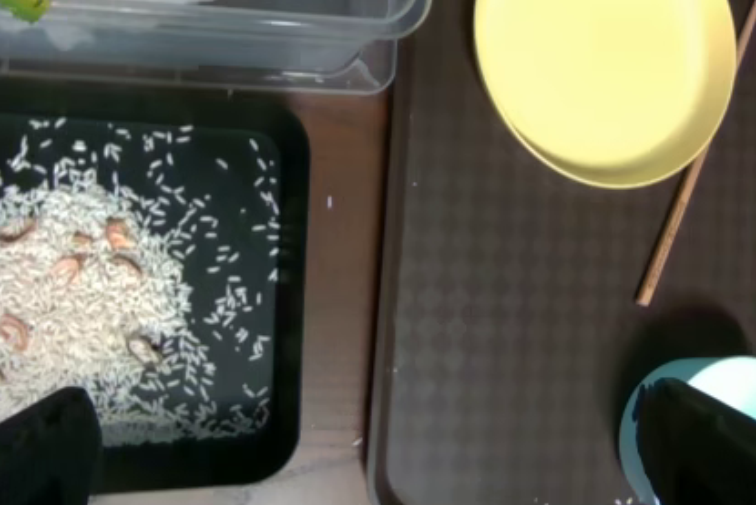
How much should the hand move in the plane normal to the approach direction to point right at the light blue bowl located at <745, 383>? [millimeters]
244mm to the right, 194mm down
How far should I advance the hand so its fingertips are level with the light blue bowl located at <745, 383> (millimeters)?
roughly 215mm
